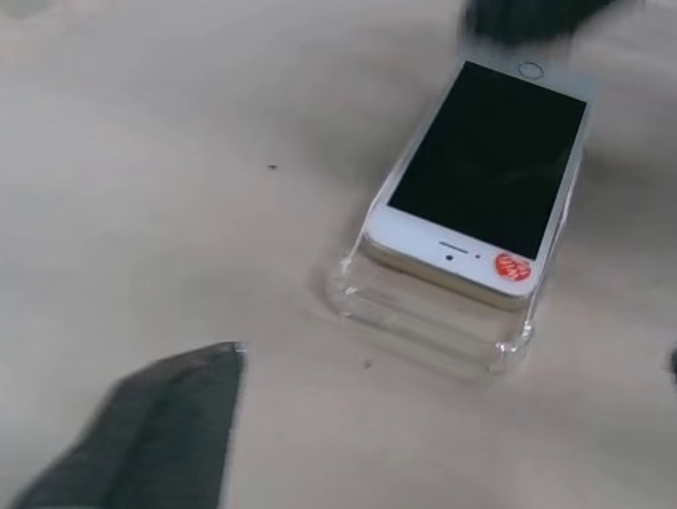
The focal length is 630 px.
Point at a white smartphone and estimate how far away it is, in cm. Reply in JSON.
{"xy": [469, 209], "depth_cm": 19.8}
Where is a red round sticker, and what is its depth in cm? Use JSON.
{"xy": [510, 267], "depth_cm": 18.7}
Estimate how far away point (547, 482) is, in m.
0.15
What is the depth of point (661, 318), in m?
0.20
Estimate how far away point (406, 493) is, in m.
0.14
